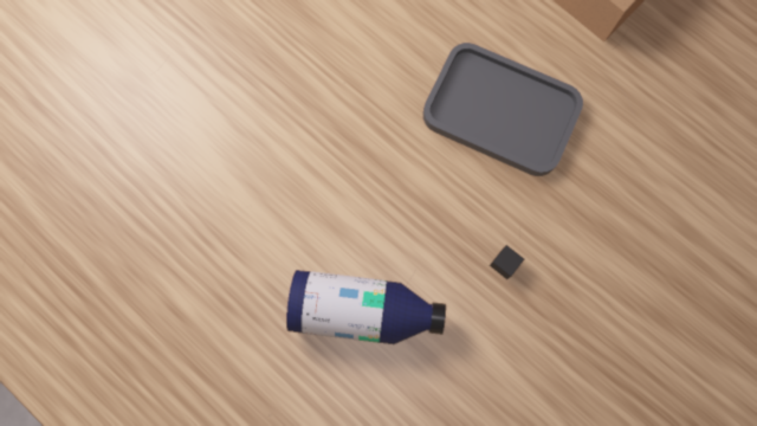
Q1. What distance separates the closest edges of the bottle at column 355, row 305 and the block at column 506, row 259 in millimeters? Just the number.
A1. 64

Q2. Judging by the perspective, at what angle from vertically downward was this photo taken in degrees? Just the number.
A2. 14

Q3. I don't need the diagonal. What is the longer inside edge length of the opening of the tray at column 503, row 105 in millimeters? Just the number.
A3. 140

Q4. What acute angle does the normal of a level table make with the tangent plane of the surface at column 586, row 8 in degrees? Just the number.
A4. 0

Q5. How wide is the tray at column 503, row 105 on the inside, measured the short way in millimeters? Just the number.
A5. 92

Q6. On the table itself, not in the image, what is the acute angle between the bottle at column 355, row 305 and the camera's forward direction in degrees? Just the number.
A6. 83

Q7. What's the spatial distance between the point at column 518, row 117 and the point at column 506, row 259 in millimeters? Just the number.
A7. 160

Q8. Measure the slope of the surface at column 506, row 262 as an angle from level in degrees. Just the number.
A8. 1

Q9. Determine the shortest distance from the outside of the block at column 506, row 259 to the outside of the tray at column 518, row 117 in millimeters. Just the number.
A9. 86

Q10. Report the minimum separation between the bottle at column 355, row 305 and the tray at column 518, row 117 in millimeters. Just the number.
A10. 167

